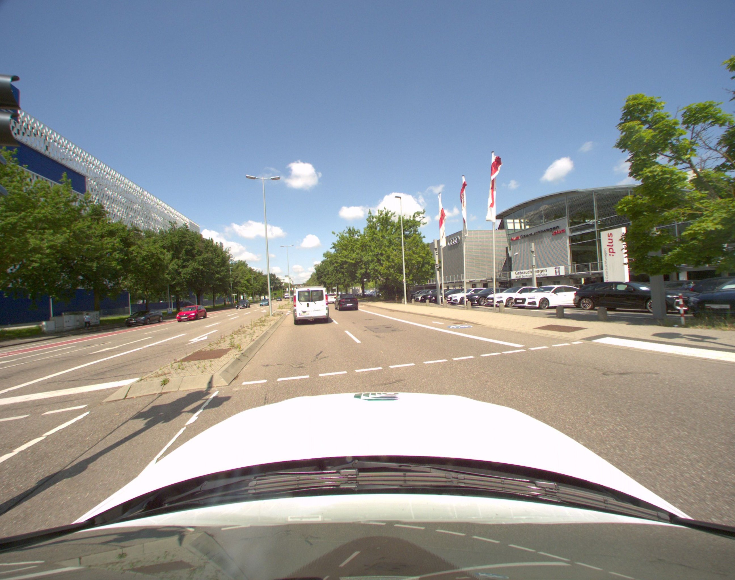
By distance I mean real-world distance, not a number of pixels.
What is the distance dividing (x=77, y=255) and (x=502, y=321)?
37446 millimetres

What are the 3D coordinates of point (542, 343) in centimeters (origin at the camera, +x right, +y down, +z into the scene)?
(431, 139, 697)

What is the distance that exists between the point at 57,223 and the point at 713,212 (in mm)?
36380

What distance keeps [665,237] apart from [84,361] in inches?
696

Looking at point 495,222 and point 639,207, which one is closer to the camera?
point 639,207

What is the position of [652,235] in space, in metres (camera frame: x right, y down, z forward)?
(8.36, -1.57, 8.22)

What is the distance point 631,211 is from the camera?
8.46 m

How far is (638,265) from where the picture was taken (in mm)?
8470

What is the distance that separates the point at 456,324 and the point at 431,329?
1779 mm

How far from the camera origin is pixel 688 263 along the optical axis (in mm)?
8106

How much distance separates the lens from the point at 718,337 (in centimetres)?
622

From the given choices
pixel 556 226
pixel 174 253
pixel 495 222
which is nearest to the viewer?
pixel 495 222

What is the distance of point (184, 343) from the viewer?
10.8m

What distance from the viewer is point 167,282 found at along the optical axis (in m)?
40.6

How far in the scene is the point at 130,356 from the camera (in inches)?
344

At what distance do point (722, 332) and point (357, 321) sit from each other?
41.3 ft

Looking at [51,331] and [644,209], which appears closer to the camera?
[644,209]

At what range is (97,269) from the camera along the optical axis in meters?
26.7

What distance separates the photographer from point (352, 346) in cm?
778

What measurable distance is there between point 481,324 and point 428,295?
17.9m

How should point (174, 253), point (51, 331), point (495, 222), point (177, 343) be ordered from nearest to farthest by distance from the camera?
point (177, 343) → point (495, 222) → point (51, 331) → point (174, 253)

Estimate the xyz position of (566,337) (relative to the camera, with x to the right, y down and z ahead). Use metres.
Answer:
(5.37, 1.35, 7.63)
